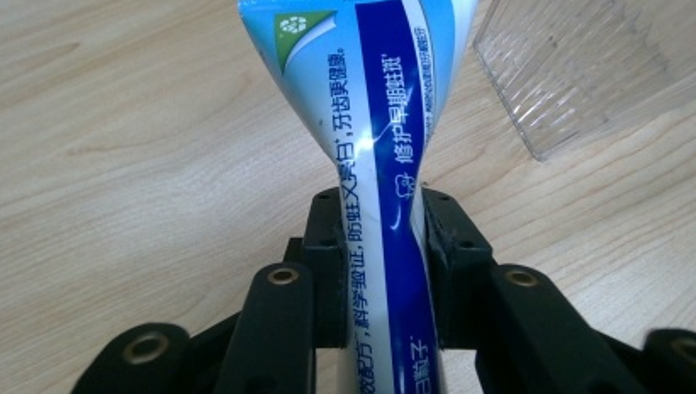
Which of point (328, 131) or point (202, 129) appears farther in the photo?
point (202, 129)

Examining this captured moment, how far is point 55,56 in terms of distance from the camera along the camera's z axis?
19.4 centimetres

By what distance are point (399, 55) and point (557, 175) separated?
15.2 cm

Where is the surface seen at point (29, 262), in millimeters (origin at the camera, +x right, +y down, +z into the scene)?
(-149, 31, 170)

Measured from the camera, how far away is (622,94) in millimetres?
134

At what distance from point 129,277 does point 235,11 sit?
0.152m

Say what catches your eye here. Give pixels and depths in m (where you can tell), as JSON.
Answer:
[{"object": "clear box", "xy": [596, 61]}, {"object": "tube", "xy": [370, 121], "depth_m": 0.079}]

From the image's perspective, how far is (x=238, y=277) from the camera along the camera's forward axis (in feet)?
0.568

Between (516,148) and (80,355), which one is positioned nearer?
(80,355)

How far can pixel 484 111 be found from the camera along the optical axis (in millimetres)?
200

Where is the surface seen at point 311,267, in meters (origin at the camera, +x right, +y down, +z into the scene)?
(-0.008, 0.015, 0.079)

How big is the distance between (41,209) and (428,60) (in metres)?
0.194

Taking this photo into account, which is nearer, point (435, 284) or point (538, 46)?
point (435, 284)

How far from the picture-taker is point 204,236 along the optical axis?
17.7cm

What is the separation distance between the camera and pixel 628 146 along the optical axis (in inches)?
7.83

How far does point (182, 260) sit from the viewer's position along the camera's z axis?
0.569ft

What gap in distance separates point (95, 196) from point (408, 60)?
0.171 m

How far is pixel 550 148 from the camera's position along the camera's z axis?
18.3cm
